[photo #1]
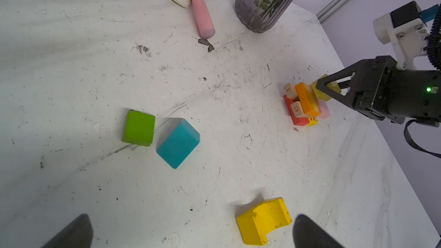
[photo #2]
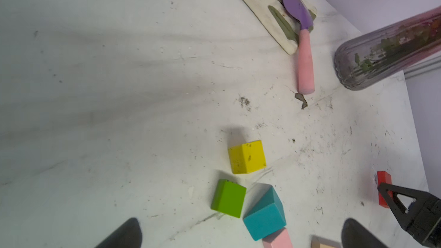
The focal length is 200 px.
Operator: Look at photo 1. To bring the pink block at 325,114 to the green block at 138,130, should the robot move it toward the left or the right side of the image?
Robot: left
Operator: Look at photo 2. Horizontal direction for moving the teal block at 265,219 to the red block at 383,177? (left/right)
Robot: right
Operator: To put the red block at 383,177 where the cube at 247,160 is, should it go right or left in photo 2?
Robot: left
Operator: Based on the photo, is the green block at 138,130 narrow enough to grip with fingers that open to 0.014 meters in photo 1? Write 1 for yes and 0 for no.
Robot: 0
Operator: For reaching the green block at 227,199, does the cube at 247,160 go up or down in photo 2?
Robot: down
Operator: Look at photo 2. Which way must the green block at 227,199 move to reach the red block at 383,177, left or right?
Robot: right
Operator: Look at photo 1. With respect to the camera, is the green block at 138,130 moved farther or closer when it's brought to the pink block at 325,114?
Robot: farther
